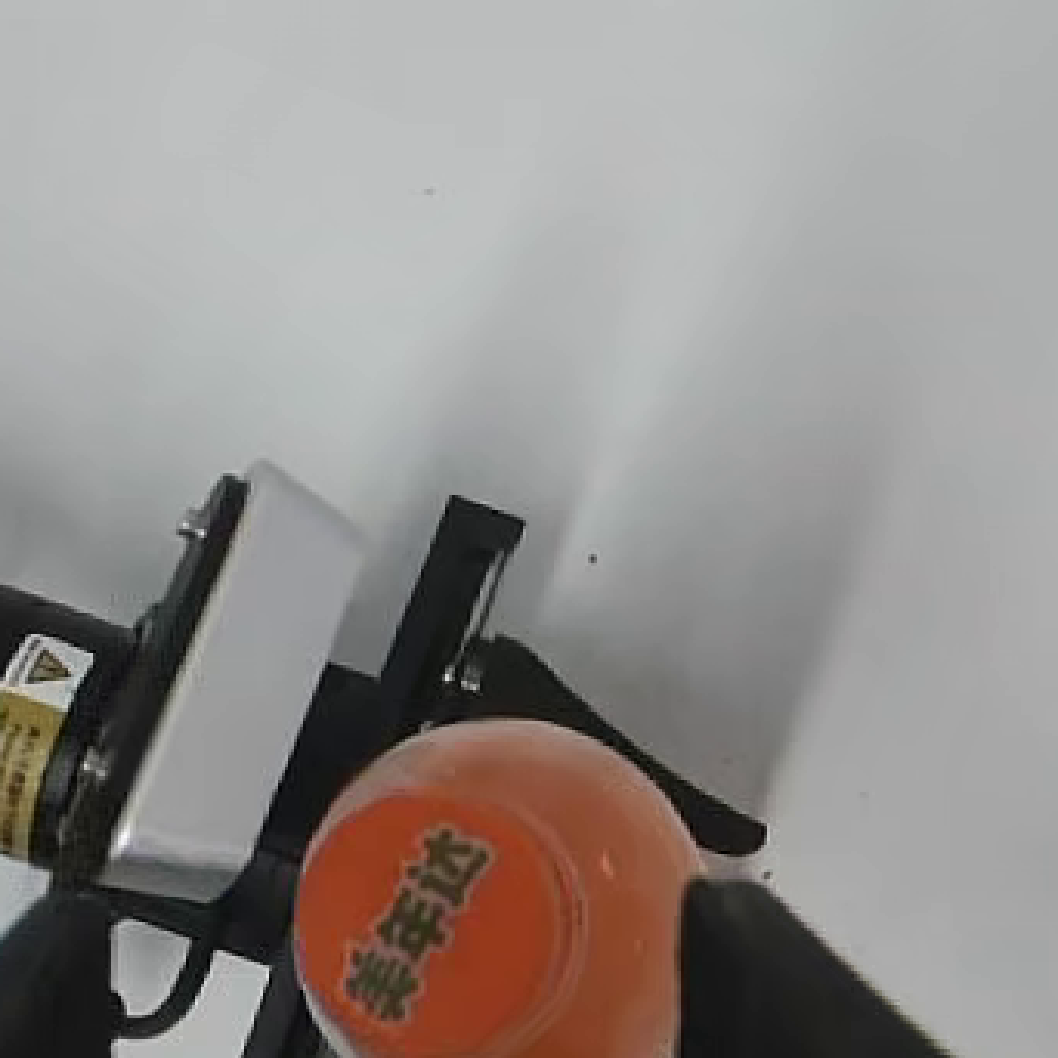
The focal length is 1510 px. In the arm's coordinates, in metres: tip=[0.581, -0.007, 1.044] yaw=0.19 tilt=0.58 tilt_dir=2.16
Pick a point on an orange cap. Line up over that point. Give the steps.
Orange cap: at (437, 895)
Going straight down, the gripper lands at: (491, 973)
Offset right in the picture ≈ -0.006 m
Offset up in the picture ≈ 0.007 m
Picture right, in the arm's axes = (cos(yaw), sin(yaw)) = (cos(0.19), sin(0.19)) = (0.982, 0.189)
Picture up, in the arm's axes = (-sin(yaw), cos(yaw)) = (-0.189, 0.982)
Move = offset right * picture right + offset up * picture up = -0.006 * (0.982, 0.189) + 0.007 * (-0.189, 0.982) = (-0.007, 0.006) m
Target = tip + move = (0.581, -0.007) + (-0.007, 0.006) = (0.574, -0.001) m
Length of the move = sqrt((-0.007)^2 + 0.006^2) = 0.009 m
Lined up before moving (within 0.02 m)? 0.009 < 0.02, so yes
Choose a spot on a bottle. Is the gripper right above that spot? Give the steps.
Bottle: at (499, 873)
Going straight down, the gripper lands at: (491, 973)
Offset right in the picture ≈ 0.001 m
Offset up in the picture ≈ 0.010 m
Picture right, in the arm's axes = (cos(yaw), sin(yaw)) = (cos(0.19), sin(0.19)) = (0.982, 0.189)
Picture up, in the arm's axes = (-sin(yaw), cos(yaw)) = (-0.189, 0.982)
Move = offset right * picture right + offset up * picture up = 0.001 * (0.982, 0.189) + 0.010 * (-0.189, 0.982) = (-0.001, 0.010) m
Target = tip + move = (0.581, -0.007) + (-0.001, 0.010) = (0.580, 0.003) m
Length of the move = sqrt((-0.001)^2 + 0.010^2) = 0.010 m
Lined up (within 0.02 m)? 0.010 < 0.02, so yes
